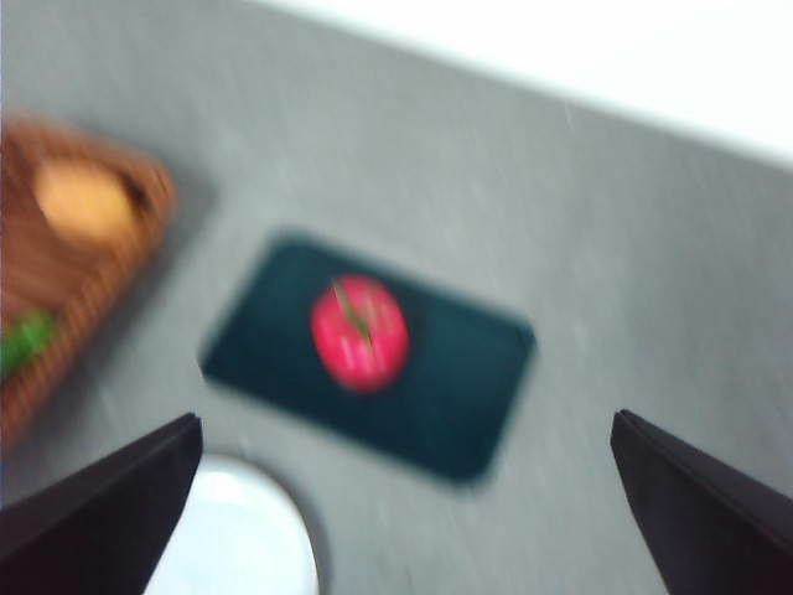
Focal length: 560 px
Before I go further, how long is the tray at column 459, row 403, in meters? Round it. I'd guess 0.26 meters.
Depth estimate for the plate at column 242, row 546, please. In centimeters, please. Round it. The camera is 43 centimeters from the plate at column 242, row 546.
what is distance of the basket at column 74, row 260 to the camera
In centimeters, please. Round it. The depth is 51 centimeters.
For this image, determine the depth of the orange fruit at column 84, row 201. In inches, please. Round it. About 18 inches.
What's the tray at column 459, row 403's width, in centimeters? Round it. Probably around 15 centimeters.
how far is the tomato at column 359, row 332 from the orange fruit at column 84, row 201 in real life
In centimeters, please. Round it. Close to 25 centimeters.
